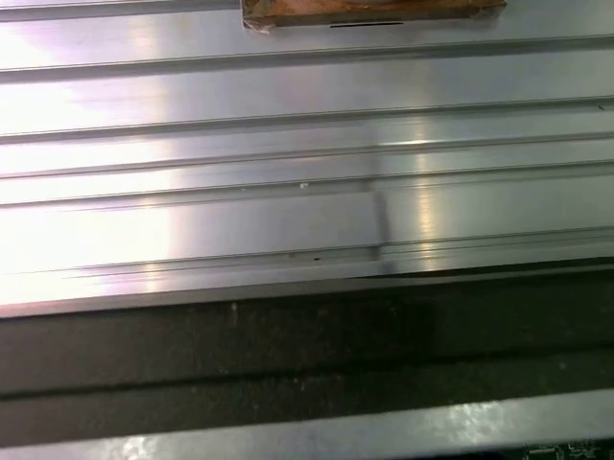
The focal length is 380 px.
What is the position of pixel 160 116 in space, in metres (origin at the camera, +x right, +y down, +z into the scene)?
(-0.087, -0.070, 0.223)

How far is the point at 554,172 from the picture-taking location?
0.775 feet

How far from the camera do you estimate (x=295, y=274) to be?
0.230 meters

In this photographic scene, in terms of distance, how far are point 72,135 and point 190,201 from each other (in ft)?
0.260

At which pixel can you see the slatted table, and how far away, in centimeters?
(289, 115), 22.7 centimeters

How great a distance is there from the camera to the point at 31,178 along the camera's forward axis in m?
0.222

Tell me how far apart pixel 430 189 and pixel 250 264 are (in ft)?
0.392

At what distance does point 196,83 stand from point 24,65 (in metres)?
0.102

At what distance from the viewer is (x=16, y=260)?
0.222 m

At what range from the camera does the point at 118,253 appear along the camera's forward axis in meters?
0.225

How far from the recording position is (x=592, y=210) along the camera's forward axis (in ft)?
0.773

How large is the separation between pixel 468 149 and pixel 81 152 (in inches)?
9.20

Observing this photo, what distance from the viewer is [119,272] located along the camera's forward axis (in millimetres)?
226

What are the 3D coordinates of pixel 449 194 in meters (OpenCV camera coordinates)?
(0.088, -0.025, 0.234)

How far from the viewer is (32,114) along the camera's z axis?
22.1 cm
